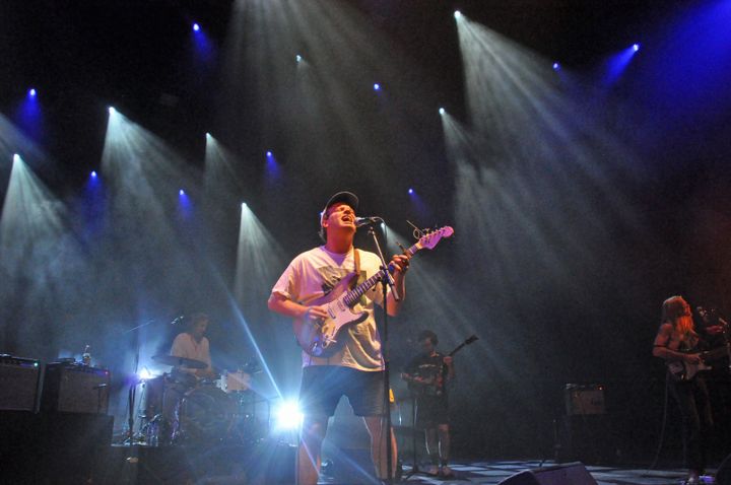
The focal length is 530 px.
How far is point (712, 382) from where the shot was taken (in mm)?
8375

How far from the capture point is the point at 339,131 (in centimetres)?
1155

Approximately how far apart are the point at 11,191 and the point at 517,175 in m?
10.3

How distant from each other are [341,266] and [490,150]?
849cm

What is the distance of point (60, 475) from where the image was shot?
513 cm

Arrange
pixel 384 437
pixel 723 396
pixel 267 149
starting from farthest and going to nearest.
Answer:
pixel 267 149 → pixel 723 396 → pixel 384 437

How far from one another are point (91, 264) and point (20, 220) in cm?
158

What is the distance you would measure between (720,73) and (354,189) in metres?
7.22

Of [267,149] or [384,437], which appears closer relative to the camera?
[384,437]

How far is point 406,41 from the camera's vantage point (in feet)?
33.5

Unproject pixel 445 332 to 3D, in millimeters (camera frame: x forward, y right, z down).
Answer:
(11961, 1802, 2032)

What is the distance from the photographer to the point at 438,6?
967cm

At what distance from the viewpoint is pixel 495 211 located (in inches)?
456

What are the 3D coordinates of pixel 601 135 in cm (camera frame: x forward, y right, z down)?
(1026, 458, -208)

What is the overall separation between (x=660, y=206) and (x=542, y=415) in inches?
184

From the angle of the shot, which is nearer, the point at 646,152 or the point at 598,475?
the point at 598,475

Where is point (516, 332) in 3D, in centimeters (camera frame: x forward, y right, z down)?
(1129, 322, 192)

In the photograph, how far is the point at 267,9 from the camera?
10.1m

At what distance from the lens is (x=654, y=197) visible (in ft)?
32.4

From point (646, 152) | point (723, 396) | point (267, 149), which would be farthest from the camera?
point (267, 149)

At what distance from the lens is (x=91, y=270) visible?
10891 millimetres

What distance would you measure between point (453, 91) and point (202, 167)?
18.8 feet

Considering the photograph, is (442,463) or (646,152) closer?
(442,463)
